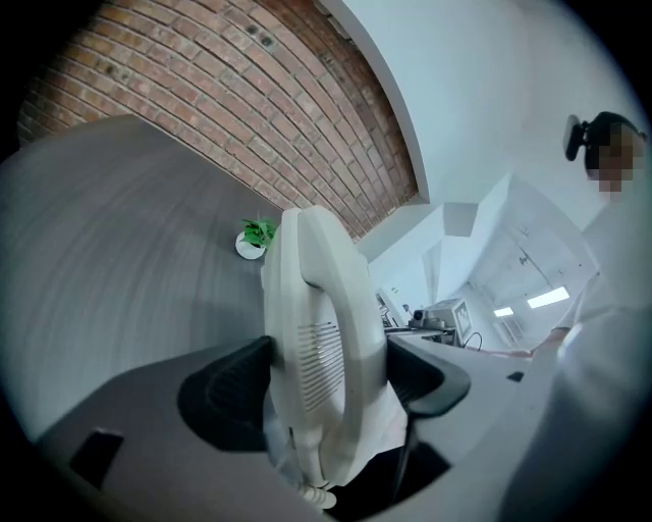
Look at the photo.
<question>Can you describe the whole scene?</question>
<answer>A wide-angle view shows a white telephone held between two black gripper fingers, with a small green plant in a white pot on a grey surface behind it. A brick wall runs along the top left, and a white room with bright ceiling lights and some equipment is on the right. A person whose face is blurred out is near the right edge.</answer>
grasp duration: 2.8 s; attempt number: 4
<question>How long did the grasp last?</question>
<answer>The grasp lasted 2.8 s.</answer>
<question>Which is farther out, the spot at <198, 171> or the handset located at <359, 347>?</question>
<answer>spot at <198, 171></answer>
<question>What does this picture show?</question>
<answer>A gripper with black fingers is holding a white corded telephone in a room with a brick wall.</answer>
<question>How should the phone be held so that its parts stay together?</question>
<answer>Grip the base and handset together.</answer>
